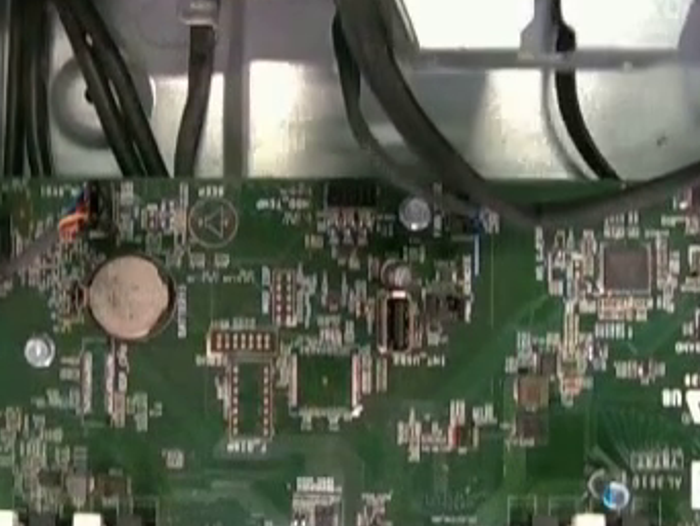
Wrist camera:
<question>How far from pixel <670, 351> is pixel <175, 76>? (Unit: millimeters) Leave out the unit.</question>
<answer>146</answer>
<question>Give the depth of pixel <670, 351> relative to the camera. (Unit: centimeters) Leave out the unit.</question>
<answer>21.0</answer>
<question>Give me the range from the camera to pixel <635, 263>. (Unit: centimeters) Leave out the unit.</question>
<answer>21.0</answer>
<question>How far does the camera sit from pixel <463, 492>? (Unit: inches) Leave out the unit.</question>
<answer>8.1</answer>
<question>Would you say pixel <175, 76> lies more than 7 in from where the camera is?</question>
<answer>Yes.</answer>
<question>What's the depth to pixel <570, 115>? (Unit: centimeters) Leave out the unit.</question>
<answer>21.3</answer>
